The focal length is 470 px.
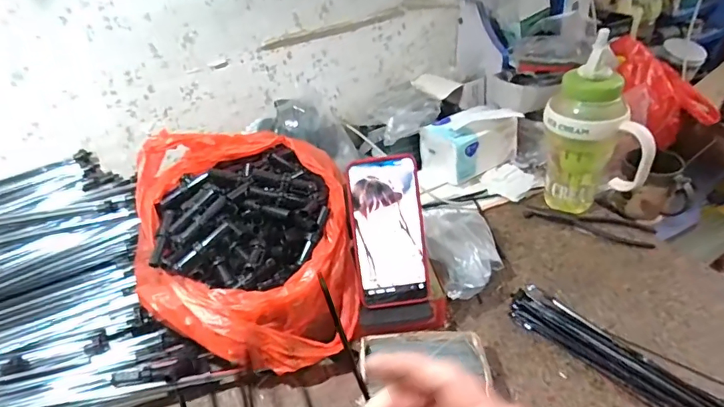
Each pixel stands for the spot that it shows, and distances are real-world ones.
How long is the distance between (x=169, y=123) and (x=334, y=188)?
344mm

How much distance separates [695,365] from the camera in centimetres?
50.4

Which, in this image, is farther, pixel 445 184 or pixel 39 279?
pixel 445 184

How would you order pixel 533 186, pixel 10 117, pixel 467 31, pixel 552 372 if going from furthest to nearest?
pixel 467 31 → pixel 533 186 → pixel 10 117 → pixel 552 372

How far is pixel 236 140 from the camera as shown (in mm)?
591

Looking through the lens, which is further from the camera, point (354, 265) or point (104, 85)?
point (104, 85)

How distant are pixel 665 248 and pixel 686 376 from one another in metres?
0.213

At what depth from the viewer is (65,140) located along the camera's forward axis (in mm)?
675

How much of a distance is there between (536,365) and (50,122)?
2.327ft

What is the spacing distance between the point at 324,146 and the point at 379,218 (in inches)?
9.63

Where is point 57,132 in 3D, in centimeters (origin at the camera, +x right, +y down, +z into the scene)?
(-43.6, -10.1, 66.6)

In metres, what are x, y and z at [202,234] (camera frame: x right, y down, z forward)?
(-0.178, 0.035, 0.523)

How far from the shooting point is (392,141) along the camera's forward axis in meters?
0.797

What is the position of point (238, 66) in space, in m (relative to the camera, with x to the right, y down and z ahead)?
(-0.197, -0.218, 0.741)

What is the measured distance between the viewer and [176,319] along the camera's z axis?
1.593 feet

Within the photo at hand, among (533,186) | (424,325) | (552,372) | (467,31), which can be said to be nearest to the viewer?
(552,372)

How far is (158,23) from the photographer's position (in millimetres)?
657

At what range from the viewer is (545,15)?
2.879 ft

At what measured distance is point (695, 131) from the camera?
0.872 metres

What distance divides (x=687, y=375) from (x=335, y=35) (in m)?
0.682

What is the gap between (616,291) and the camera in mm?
596

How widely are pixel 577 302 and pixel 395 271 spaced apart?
0.244m

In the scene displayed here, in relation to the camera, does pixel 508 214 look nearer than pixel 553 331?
No
